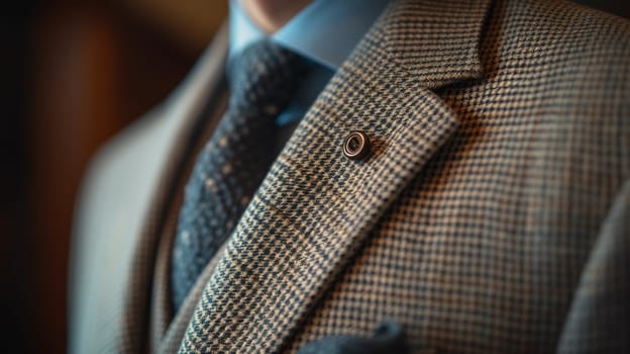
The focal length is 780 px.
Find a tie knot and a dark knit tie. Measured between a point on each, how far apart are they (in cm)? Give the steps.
Tie knot: at (265, 75), depth: about 52.2 cm
Dark knit tie: at (231, 160), depth: about 50.7 cm
Gap across the image: about 6.1 cm
Depth gap = 52.2 - 50.7 = 1.5 cm
Straight-line distance = sqrt(gap across the image^2 + depth gap^2) = sqrt(6.1^2 + 1.5^2) = 6.3 cm
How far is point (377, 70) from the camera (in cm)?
43.7
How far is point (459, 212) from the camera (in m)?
0.388
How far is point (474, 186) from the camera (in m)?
0.391
